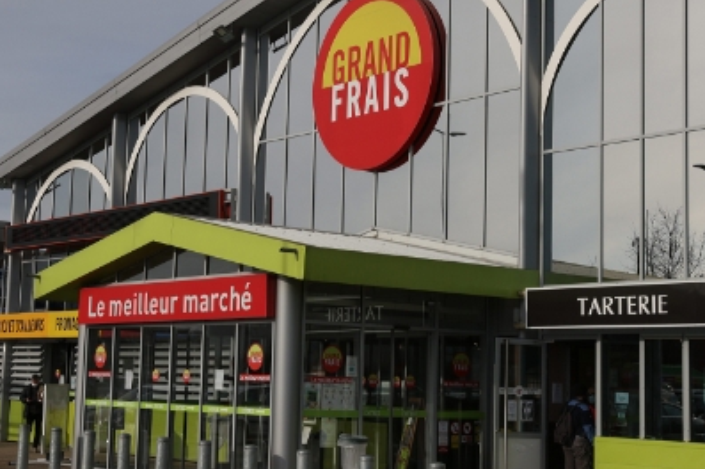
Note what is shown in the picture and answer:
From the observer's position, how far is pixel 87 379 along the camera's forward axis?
889 inches

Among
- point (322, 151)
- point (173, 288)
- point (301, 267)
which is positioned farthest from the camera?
point (322, 151)

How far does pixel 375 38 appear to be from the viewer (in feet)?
75.2

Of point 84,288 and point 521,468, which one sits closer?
point 521,468

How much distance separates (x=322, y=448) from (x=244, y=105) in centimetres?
991

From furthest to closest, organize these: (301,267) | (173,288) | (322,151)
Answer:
(322,151)
(173,288)
(301,267)

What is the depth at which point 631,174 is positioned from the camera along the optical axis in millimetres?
18931

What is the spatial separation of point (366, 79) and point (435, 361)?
20.1 feet

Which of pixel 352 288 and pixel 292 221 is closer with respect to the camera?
pixel 352 288

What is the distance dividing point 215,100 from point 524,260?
999cm

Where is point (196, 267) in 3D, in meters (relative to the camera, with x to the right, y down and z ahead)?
(-2.50, 0.53, 20.22)

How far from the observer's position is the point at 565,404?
1934 cm

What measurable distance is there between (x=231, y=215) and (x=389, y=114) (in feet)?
17.0

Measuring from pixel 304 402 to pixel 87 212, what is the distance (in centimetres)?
1504

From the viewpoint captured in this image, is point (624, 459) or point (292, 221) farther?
point (292, 221)

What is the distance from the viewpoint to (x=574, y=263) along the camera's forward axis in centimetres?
1964

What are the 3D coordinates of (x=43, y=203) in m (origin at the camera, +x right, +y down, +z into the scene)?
(-8.46, -0.85, 34.52)

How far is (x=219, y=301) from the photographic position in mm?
18868

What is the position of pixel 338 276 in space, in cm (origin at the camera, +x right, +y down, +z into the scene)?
(-19, 57, 1727)

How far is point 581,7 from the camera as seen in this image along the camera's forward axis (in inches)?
788

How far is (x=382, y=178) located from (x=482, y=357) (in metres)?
4.25

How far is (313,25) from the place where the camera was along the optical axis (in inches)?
977

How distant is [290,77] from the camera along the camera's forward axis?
25.2 metres
